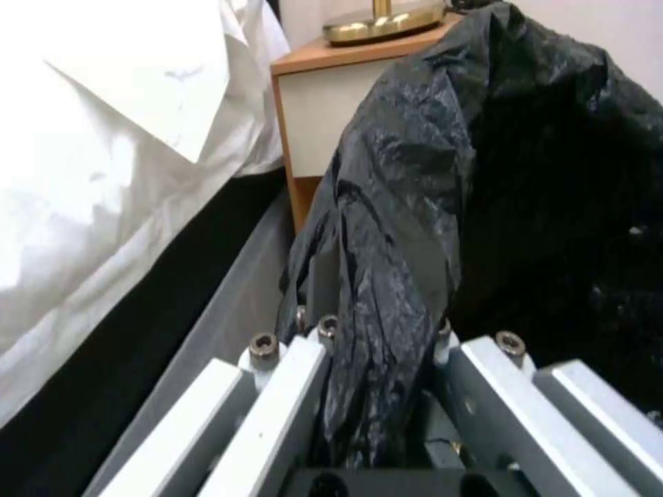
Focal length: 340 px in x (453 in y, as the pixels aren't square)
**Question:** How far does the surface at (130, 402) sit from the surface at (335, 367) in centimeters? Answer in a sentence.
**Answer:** A string stretched from the surface at (335, 367) to the surface at (130, 402) would measure 43.8 centimeters.

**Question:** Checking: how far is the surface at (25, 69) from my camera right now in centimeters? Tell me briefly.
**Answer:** The depth of the surface at (25, 69) is 27.3 centimeters.

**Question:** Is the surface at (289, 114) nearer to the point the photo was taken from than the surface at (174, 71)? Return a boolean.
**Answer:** false

